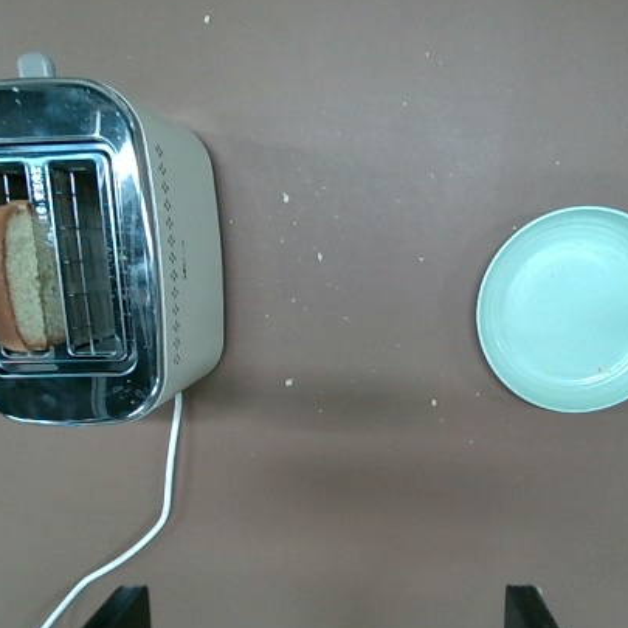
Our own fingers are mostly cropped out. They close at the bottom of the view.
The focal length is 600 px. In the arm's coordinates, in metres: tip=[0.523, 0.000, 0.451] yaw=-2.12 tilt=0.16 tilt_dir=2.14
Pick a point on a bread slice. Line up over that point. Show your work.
Bread slice: at (16, 259)
Spot straight below the gripper: (388, 329)
Error right in the picture ≈ -0.242 m
Error up in the picture ≈ 0.084 m
Picture right, in the arm's axes = (cos(yaw), sin(yaw)) = (cos(-2.12), sin(-2.12)) = (-0.522, -0.853)
Picture up, in the arm's axes = (-sin(yaw), cos(yaw)) = (0.853, -0.522)
Move = error right × picture right + error up × picture up = -0.242 × (-0.522, -0.853) + 0.084 × (0.853, -0.522) = (0.198, 0.163) m
Target = tip + move = (0.523, 0.000) + (0.198, 0.163) = (0.721, 0.163) m
Length of the move = √(0.198² + 0.163²) = 0.256 m
Already lined up (within 0.02 m)? 0.256 ≥ 0.02, so no
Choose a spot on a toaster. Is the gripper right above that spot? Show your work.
Toaster: at (117, 182)
Spot straight below the gripper: (388, 329)
Error right in the picture ≈ -0.182 m
Error up in the picture ≈ 0.135 m
Picture right, in the arm's axes = (cos(yaw), sin(yaw)) = (cos(-2.12), sin(-2.12)) = (-0.522, -0.853)
Picture up, in the arm's axes = (-sin(yaw), cos(yaw)) = (0.853, -0.522)
Move = error right × picture right + error up × picture up = -0.182 × (-0.522, -0.853) + 0.135 × (0.853, -0.522) = (0.210, 0.085) m
Target = tip + move = (0.523, 0.000) + (0.210, 0.085) = (0.733, 0.085) m
Length of the move = √(0.210² + 0.085²) = 0.227 m
Lined up (within 0.02 m)? 0.227 ≥ 0.02, so no
